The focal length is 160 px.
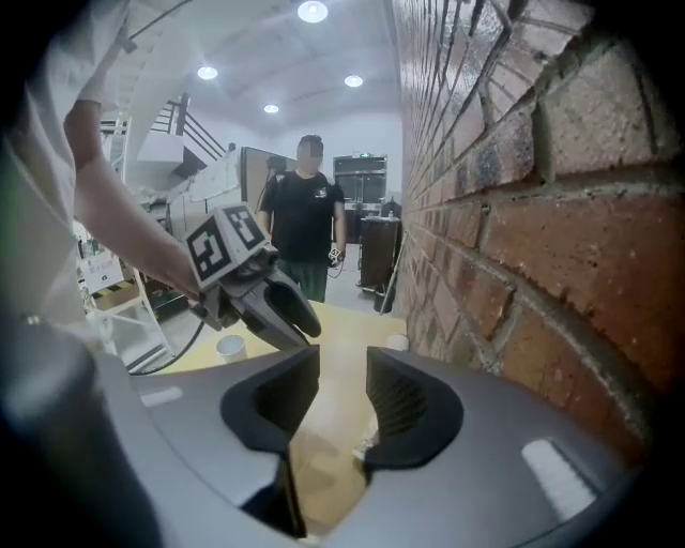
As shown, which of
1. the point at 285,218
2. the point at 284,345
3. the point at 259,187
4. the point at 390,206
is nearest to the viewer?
the point at 284,345

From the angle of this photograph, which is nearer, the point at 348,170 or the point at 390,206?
the point at 390,206

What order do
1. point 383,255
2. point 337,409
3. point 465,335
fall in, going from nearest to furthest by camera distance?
point 465,335
point 337,409
point 383,255

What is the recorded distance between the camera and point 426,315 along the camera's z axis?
1.008 feet

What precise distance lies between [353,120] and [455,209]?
20.053ft

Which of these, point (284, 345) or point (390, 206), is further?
point (390, 206)

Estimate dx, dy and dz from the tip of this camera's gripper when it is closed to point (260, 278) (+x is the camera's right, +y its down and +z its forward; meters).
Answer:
(-0.092, -0.038, 0.078)

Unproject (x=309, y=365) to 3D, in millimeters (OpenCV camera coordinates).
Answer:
(-20, 62, 91)

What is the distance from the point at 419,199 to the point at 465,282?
0.552 m

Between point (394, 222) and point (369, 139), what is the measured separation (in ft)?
14.139

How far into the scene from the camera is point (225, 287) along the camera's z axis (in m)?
0.143

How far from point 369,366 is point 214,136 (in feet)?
18.103

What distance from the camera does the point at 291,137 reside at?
4.665 m

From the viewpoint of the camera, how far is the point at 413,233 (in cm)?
70.8

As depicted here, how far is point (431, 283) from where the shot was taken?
30.5 centimetres

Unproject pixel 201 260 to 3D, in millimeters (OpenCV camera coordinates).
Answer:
(-138, -6, 131)

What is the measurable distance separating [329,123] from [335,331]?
630.4 centimetres

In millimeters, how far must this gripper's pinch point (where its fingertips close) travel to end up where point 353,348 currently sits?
402

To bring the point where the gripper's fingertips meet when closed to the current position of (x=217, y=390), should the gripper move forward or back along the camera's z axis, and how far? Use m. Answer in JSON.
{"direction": "back", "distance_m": 0.070}

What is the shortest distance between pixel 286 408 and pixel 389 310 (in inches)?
77.50

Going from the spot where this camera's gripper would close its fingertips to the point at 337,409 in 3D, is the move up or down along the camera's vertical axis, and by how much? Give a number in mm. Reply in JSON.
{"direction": "down", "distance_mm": 254}

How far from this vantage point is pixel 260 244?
17.9 cm

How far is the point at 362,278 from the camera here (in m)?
2.156

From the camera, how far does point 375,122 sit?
405.9cm

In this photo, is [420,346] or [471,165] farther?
[420,346]

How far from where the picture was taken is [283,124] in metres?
4.512

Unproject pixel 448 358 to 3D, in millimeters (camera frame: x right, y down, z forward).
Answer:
(128, 109, 158)
